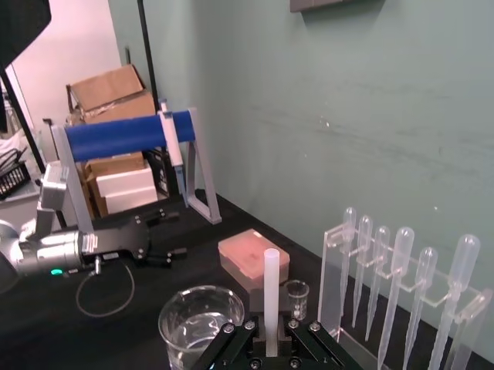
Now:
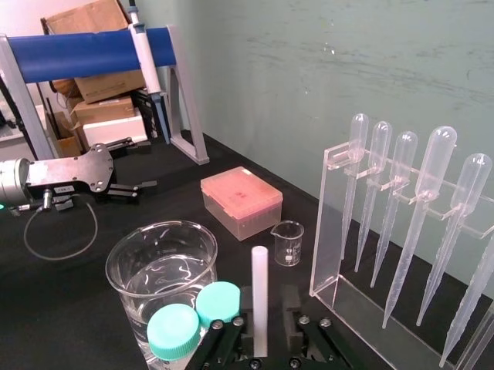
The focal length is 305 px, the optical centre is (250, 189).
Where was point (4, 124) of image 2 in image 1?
[28, 179]
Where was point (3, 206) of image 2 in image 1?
[61, 271]
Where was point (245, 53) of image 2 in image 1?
[250, 119]
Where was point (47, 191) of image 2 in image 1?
[97, 258]
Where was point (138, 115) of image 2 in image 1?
[148, 167]
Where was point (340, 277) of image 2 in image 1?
[341, 331]
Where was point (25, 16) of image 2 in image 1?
[49, 80]
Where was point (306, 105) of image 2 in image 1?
[306, 166]
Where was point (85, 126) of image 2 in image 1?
[98, 178]
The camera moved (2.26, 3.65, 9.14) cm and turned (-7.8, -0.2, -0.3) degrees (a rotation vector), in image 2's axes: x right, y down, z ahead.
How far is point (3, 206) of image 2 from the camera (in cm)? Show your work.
Match in image 1: (61, 271)
Lens distortion: small
With the camera's turn undone = (61, 271) rotated by (7.8, 0.2, 0.3) degrees = (67, 227)
Shift in x = 67 − 3 = 64 px
Pixels from centre = 67 − 250 = -183 px
Depth = (focal length × move right − pixels from centre × move ahead) ÷ shift = (305 × 2.26 − (-183) × 9.14) ÷ 64 = (689.3 − (-1672.62)) ÷ 64 = 2361.92 ÷ 64 = 36.9 cm
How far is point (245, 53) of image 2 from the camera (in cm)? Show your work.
Match in image 1: (250, 119)
Lens distortion: small
With the camera's turn undone = (250, 119) rotated by (7.8, 0.2, 0.3) degrees = (252, 74)
Shift in y = 74 − 53 = 21 px
Pixels from centre = 74 − 189 = -115 px
Depth = (focal length × move down − pixels from centre × move ahead) ÷ shift = (305 × 3.65 − (-115) × 9.14) ÷ 21 = (1113.25 − (-1051.1)) ÷ 21 = 2164.35 ÷ 21 = 103.1 cm
